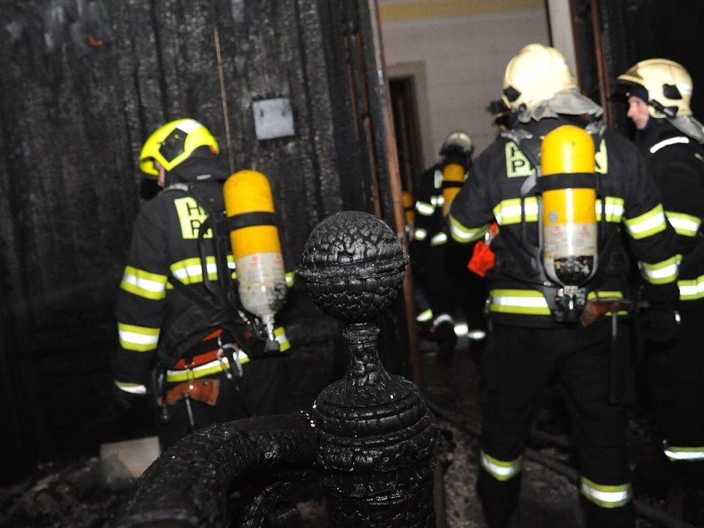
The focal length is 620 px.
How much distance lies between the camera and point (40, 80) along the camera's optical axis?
413cm

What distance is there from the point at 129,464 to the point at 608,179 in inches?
133

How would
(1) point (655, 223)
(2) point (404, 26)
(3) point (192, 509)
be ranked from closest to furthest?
1. (3) point (192, 509)
2. (1) point (655, 223)
3. (2) point (404, 26)

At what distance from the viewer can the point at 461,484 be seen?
3.65m

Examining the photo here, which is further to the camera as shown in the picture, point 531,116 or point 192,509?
point 531,116

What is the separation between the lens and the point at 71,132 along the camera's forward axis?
13.7 feet

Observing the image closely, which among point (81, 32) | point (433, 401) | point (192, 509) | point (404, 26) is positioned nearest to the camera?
point (192, 509)

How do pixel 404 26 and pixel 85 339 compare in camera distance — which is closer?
pixel 85 339

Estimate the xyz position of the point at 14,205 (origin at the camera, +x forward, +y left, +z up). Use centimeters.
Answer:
(419, 235, 41)

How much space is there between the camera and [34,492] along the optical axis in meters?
4.01

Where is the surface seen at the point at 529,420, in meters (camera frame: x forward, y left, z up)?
(2.93, -0.83, -0.73)

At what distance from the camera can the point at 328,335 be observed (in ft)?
14.3

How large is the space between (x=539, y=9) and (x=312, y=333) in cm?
671

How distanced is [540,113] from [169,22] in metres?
2.67

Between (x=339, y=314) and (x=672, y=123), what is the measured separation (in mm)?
2971

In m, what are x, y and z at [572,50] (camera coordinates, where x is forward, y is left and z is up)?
(5.02, -1.77, 1.72)

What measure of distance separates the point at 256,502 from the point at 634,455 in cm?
350

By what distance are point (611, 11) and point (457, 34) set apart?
4414 millimetres

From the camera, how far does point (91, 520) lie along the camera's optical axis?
361 centimetres

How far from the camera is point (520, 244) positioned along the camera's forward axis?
2781mm

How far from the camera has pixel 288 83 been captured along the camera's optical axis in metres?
4.26

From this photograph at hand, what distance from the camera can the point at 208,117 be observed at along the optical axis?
424cm

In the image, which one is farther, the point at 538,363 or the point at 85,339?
the point at 85,339
